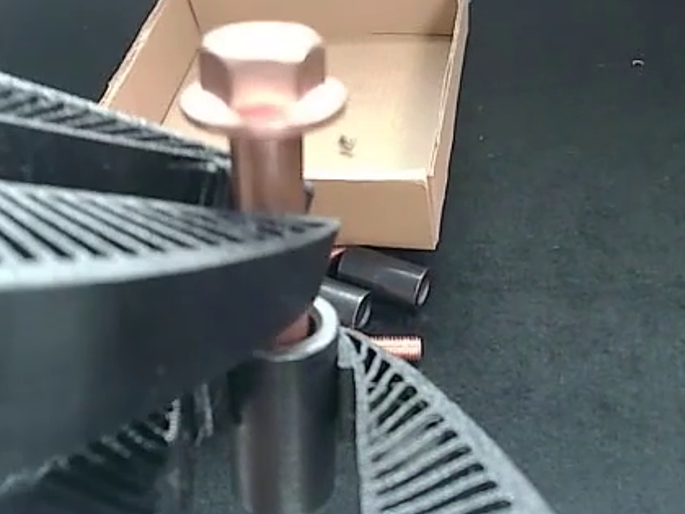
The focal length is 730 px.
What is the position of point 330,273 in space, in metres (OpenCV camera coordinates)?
(-0.005, 0.007, 0.308)

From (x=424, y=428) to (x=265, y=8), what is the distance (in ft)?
1.125

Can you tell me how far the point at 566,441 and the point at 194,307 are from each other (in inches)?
8.28

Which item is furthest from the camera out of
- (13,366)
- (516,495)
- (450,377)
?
(450,377)

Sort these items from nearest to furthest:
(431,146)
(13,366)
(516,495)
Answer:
(13,366) < (516,495) < (431,146)

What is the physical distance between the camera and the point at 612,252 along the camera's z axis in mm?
297

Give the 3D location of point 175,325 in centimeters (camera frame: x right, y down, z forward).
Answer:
(-1.6, 0.7, 7.2)

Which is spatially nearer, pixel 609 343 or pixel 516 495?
pixel 516 495

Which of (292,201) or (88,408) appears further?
(292,201)

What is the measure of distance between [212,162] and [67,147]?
2.3cm

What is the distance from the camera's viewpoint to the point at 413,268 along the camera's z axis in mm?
299

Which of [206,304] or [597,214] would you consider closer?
[206,304]

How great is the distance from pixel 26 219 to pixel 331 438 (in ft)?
0.246

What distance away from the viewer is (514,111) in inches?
13.83

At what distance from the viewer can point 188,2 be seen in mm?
406

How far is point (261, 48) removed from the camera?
8.4cm

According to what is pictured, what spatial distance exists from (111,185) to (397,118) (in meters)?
0.268

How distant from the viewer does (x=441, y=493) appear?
3.61 inches

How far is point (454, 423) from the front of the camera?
4.07 inches

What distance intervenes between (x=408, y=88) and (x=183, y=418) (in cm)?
29.2

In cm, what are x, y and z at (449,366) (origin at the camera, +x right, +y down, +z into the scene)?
(4.0, 4.1, 27.7)

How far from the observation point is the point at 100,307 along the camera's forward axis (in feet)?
0.208

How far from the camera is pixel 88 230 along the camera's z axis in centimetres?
7.2
